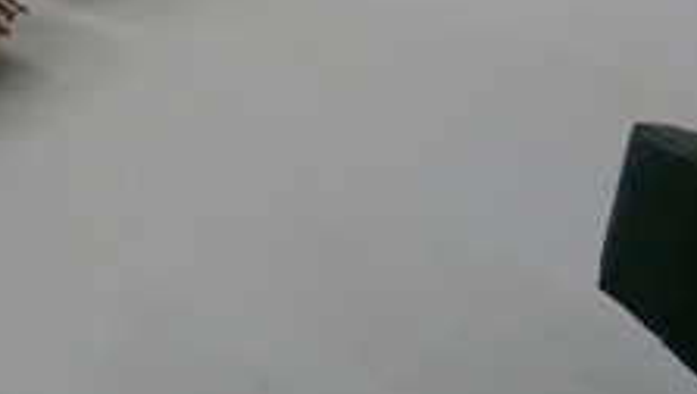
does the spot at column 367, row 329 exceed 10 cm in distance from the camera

Yep

